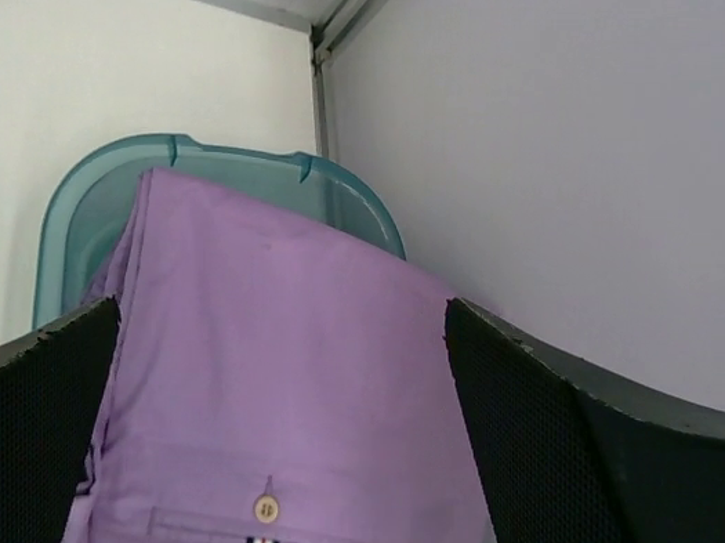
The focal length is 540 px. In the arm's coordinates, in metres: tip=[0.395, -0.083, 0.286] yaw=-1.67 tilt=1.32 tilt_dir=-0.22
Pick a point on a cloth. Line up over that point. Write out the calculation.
Cloth: at (281, 373)
Going straight down, the gripper lands at: (127, 398)
Error right in the picture ≈ 0.088 m
Error up in the picture ≈ 0.017 m
Picture right, in the arm's axes = (cos(yaw), sin(yaw)) = (cos(-1.67), sin(-1.67)) = (-0.099, -0.995)
Picture up, in the arm's axes = (-sin(yaw), cos(yaw)) = (0.995, -0.099)
Move = error right · picture right + error up · picture up = 0.088 · (-0.099, -0.995) + 0.017 · (0.995, -0.099) = (0.008, -0.089) m
Goal = tip + move = (0.395, -0.083) + (0.008, -0.089) = (0.403, -0.172) m
Distance to move = √(0.008² + (-0.089)²) = 0.089 m
Lined up already (within 0.02 m)? 0.089 ≥ 0.02, so no
